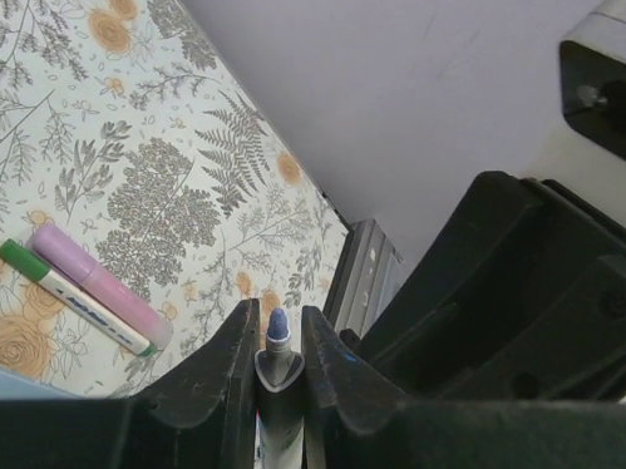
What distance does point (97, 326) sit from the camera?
1.064 feet

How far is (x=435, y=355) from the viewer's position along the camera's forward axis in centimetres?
17.3

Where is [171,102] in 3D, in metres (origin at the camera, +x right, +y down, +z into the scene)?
(-0.131, -0.122, 0.452)

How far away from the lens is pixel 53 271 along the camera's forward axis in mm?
304

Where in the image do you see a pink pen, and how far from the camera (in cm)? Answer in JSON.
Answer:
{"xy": [100, 285], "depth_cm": 31.9}

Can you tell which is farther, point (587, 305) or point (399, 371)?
point (399, 371)

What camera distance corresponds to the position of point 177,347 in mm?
375

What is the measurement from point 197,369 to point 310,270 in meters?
0.465

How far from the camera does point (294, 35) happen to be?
0.546 meters

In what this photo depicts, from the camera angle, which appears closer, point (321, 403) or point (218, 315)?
point (321, 403)

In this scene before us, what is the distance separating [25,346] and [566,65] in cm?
30.7

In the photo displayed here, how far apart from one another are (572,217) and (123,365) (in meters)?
0.295

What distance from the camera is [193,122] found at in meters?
0.469

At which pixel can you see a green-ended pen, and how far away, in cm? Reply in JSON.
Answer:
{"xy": [75, 299], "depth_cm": 31.1}

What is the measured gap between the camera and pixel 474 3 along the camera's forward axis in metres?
0.486

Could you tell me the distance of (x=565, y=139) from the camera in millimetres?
167

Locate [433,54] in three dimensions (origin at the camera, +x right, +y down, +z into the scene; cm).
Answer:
(12.5, -18.7, 52.6)

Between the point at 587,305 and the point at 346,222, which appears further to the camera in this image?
the point at 346,222
